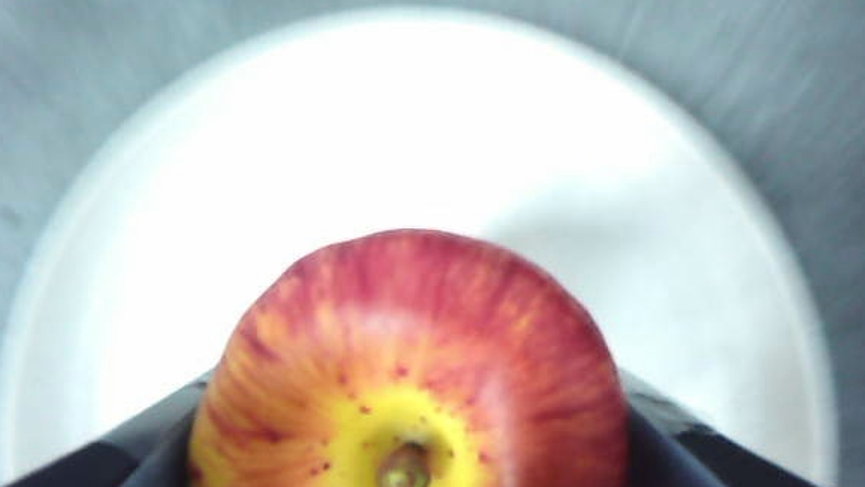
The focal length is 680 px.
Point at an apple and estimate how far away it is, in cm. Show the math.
Position in the image: (413, 397)
Endpoints: (195, 421), (625, 421)
Apparent size = 625 - 195 = 430 px
Real size ≈ 6.2 cm
Distance from the camera = focal length × real size / apparent size = 680 × 6.2 / 430 = 9.8 cm
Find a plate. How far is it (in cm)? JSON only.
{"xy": [339, 127], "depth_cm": 19.1}
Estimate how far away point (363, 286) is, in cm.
9.3
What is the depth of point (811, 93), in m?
0.182
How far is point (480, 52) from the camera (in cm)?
17.6
